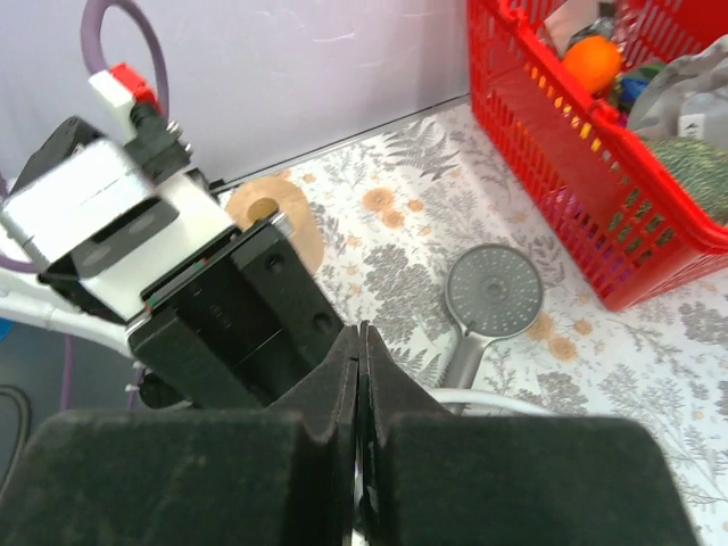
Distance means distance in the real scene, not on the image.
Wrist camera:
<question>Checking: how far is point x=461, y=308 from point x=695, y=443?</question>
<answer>From point x=461, y=308 to point x=695, y=443 it is 11.2 inches.</answer>
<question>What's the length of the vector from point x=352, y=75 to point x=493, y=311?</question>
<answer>The direct distance between point x=352, y=75 and point x=493, y=311 works out to 16.3 inches.</answer>
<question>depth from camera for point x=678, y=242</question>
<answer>Point x=678, y=242 is at a depth of 14.2 inches.</answer>
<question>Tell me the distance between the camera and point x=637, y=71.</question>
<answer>Point x=637, y=71 sits 24.5 inches from the camera.</answer>
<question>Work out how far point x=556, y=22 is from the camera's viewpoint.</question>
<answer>Along the camera's viewing axis, point x=556, y=22 is 24.6 inches out.</answer>
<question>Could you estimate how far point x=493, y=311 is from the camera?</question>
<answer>The distance from the camera to point x=493, y=311 is 21.0 inches.</answer>
